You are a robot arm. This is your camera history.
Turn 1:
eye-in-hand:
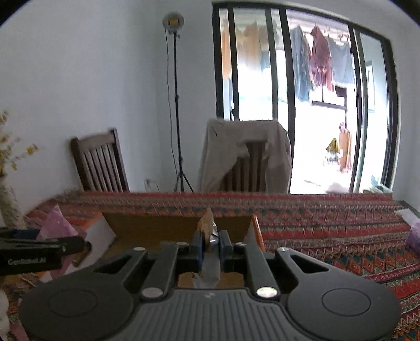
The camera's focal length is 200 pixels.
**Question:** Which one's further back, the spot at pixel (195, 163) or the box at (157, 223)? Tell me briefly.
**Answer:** The spot at pixel (195, 163) is the more distant one.

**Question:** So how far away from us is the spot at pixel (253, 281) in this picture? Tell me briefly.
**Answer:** Maybe 0.06 m.

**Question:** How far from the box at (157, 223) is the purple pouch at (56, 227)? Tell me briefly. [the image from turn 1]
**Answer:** Around 0.21 m, point to point.

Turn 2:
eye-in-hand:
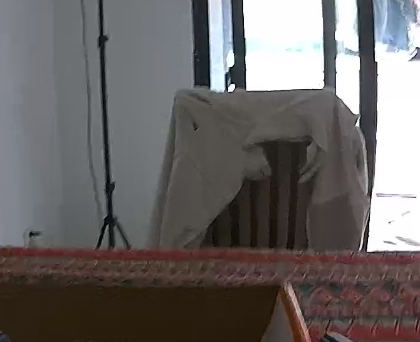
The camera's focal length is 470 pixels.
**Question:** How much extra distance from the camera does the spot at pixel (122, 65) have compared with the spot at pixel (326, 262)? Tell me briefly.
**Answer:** That's about 1.25 m.

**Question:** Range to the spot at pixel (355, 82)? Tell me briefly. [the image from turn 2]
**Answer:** Estimated at 2.00 m.

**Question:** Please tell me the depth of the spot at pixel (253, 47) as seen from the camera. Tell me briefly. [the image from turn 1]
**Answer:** 1.71 m, roughly.

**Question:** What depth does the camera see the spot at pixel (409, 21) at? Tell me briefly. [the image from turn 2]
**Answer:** 2.30 m from the camera.

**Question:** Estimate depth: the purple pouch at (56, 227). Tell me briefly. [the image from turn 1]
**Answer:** That's 0.18 m.

